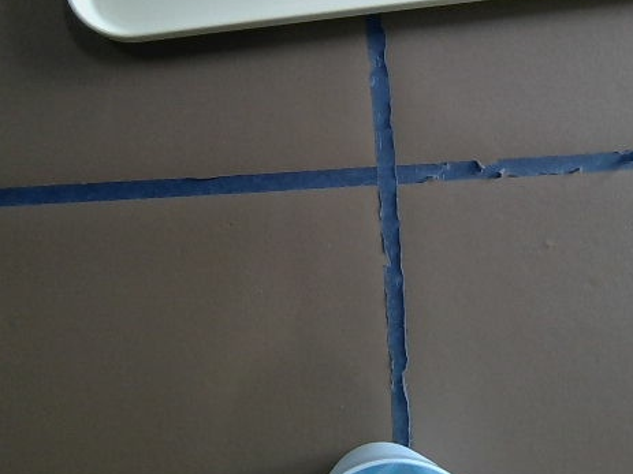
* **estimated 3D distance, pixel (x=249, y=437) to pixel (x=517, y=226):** 174 millimeters
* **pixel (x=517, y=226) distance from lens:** 325 millimeters
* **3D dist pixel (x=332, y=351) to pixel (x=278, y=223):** 72 millimeters
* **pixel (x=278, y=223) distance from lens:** 329 millimeters
